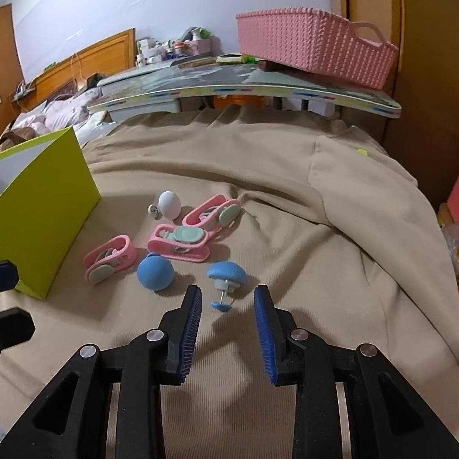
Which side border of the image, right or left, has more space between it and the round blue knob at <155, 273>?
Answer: right
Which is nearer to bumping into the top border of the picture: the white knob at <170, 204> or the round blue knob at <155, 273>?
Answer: the white knob
